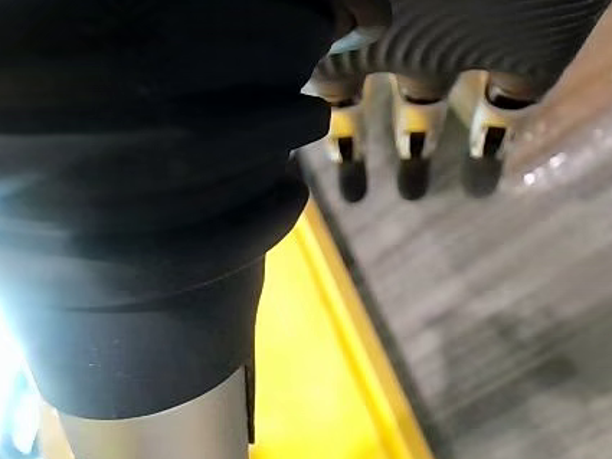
Q: nearer the camera? the grey floor at column 596, row 353 or point column 84, row 251
A: Point column 84, row 251
Q: What distance separates point column 223, row 419 from the camera? Round it.
A: 7 centimetres
Q: Is it point column 399, row 281 or point column 536, row 442 that's closer to the camera?
A: Point column 536, row 442
